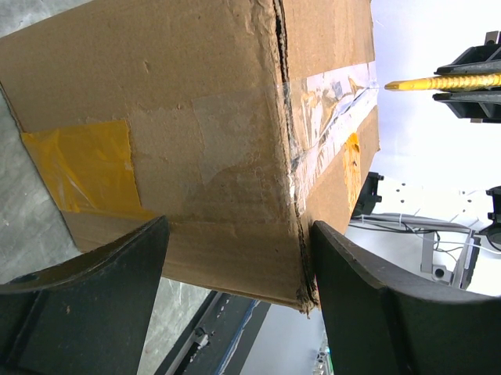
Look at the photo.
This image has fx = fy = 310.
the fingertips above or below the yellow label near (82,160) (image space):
below
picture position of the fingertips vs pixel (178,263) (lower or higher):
higher
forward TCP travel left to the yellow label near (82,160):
4 cm
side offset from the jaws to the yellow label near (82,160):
left by 9 cm
